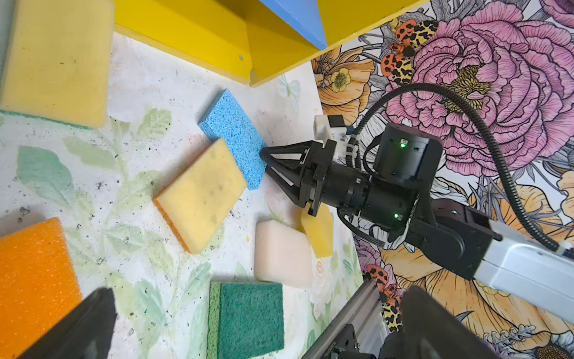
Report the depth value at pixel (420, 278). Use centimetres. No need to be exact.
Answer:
75 cm
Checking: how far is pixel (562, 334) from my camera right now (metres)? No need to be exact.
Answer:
0.64 m
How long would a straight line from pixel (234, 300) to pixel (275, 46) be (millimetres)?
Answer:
344 mm
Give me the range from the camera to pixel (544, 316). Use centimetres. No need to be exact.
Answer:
65 cm
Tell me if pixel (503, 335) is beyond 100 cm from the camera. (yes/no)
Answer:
no
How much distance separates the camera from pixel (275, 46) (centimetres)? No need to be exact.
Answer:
45 cm
